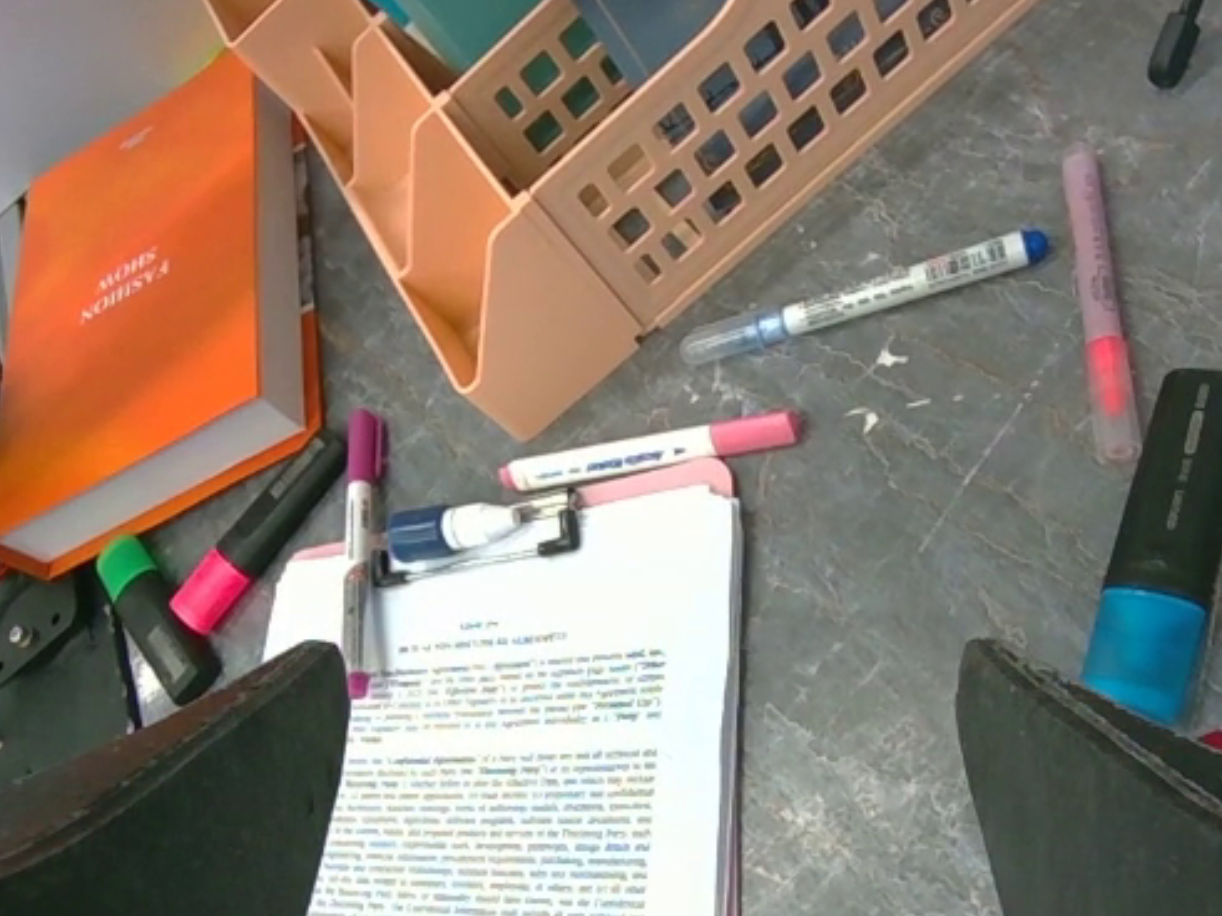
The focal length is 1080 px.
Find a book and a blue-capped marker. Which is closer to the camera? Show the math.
Book: at (165, 374), depth ≈ 50.1 cm
Blue-capped marker: at (757, 329), depth ≈ 39.9 cm
Depths: 39.9 < 50.1
Answer: blue-capped marker
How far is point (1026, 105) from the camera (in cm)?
39.4
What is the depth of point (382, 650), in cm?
42.7
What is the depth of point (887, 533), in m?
0.353
